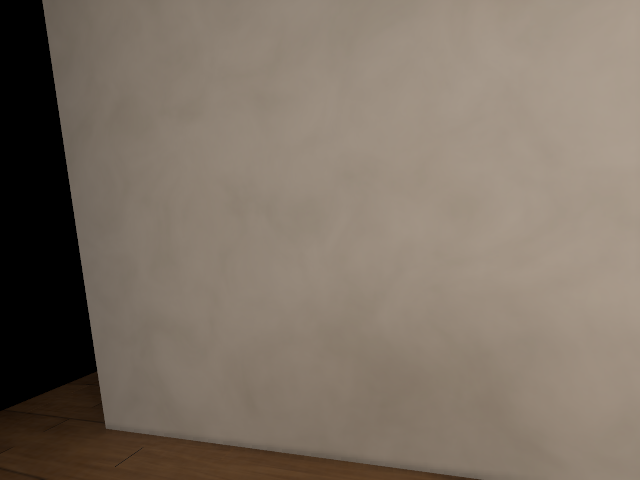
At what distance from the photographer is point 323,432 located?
1.609 metres

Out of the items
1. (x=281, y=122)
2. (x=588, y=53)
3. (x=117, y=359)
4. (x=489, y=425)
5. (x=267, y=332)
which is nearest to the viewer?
(x=588, y=53)

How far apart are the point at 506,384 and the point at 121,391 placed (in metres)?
2.035

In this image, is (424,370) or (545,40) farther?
(424,370)

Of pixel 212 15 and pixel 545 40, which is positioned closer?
pixel 545 40

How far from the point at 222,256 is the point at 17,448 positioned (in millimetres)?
1740

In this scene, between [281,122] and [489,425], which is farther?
[281,122]

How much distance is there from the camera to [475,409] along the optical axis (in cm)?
134.5

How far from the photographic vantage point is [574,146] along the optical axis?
116.9cm

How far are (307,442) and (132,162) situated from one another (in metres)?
1.667

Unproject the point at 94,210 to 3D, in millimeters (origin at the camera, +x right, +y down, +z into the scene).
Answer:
(-1307, -171, 2121)

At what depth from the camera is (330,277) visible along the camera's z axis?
154.5 centimetres

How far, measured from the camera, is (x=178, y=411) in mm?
1958

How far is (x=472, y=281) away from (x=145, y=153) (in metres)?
1.701

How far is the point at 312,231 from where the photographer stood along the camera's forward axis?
1564 mm

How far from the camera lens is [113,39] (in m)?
1.966

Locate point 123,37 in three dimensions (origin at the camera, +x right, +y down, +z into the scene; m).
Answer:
(-1.039, -1.071, 1.935)

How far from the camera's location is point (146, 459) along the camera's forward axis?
1.808 metres

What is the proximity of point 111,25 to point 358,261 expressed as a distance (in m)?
1.841

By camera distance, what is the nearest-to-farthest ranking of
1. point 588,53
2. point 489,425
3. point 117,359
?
1. point 588,53
2. point 489,425
3. point 117,359

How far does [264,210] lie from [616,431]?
4.907 ft

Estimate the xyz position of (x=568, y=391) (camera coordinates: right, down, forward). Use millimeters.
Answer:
(829, 506, 1221)

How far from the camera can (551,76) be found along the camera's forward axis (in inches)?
46.49
